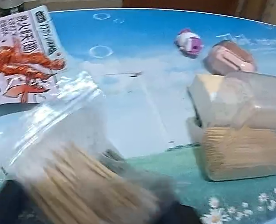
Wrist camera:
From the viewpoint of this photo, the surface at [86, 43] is 0.220m away.
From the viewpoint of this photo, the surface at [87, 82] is 0.180m away.
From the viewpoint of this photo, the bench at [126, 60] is 0.208m away.
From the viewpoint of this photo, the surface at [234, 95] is 0.111m away.
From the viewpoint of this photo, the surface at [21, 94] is 0.146m away.
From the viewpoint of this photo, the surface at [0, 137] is 0.132m away.
